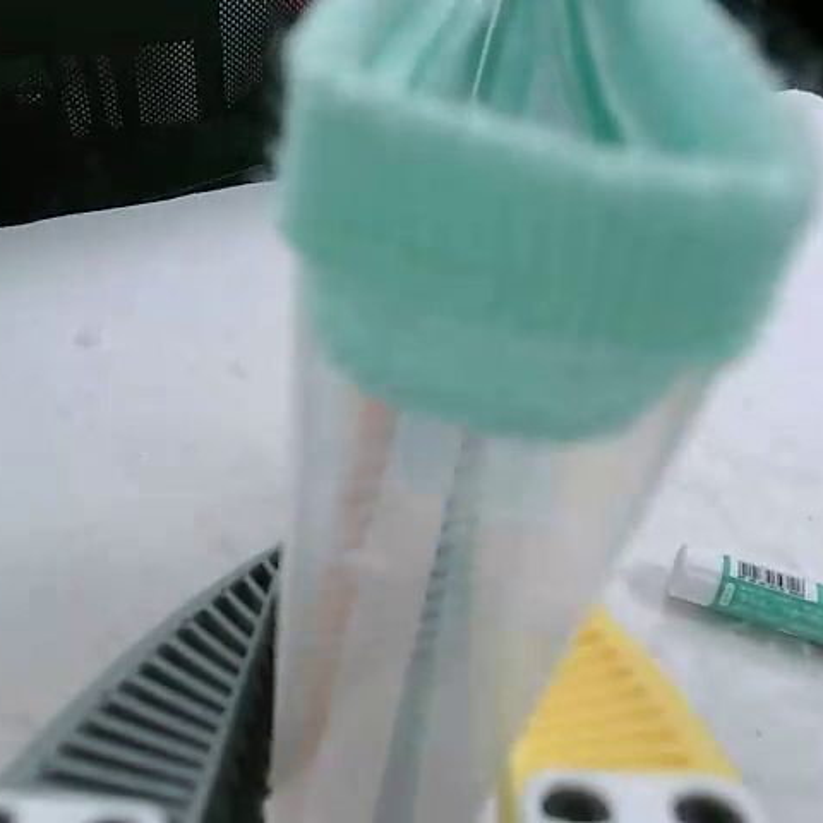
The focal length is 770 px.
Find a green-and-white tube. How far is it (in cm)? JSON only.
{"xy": [780, 599], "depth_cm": 26.8}
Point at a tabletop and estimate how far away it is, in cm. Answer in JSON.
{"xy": [16, 431], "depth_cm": 34.3}
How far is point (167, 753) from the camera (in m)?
0.085
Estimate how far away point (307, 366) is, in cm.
38.4
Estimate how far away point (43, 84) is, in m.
0.561
